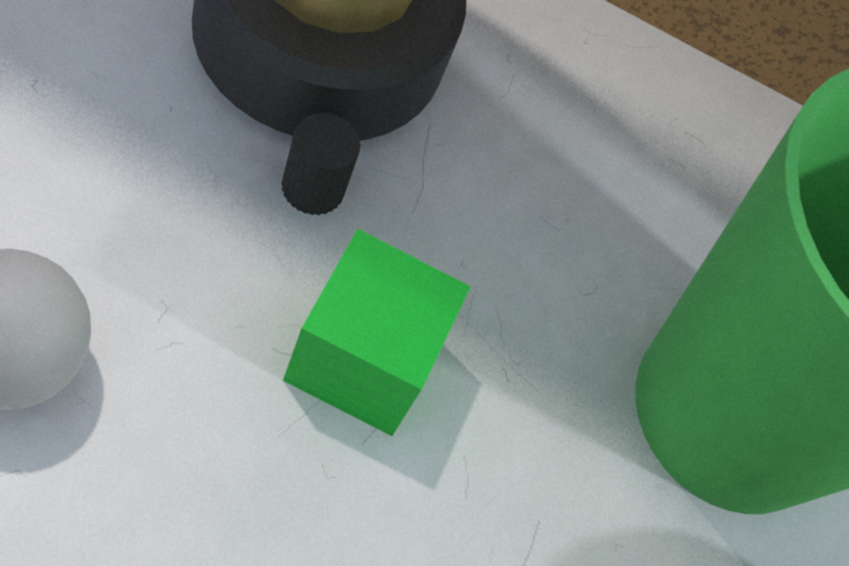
Query: I'd like the distance from the camera to the cap located at <320, 164>. I need it in meters.
Result: 0.325 m
Query: Find the distance between the block located at <375, 332> and the camera. I need it in meters.
Result: 0.295 m
Query: How much depth separates the spot at <798, 493> from the spot at <609, 25> (meters)?
Result: 0.106 m
Query: Is it the spot at <784, 95> or the spot at <315, 376> that's closer to the camera?
Result: the spot at <315, 376>
Query: Range to the spot at <198, 221> (meters)?
Result: 0.336 m
